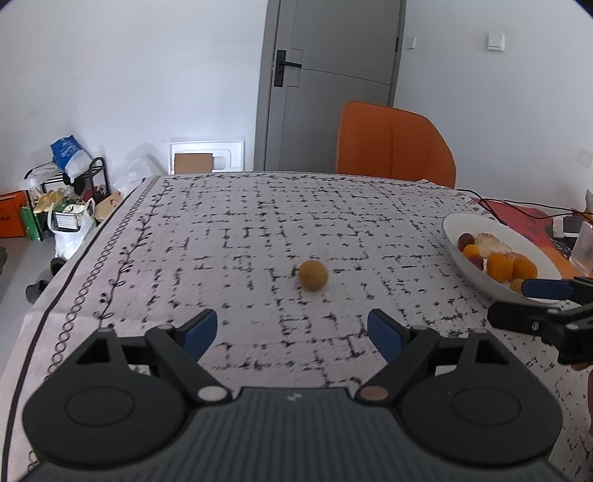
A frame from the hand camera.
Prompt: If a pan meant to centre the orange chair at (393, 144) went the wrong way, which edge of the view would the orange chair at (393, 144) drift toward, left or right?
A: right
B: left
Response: A

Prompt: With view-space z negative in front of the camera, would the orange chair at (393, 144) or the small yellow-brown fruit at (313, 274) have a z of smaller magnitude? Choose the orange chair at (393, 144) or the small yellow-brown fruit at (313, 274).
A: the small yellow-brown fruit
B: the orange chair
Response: A

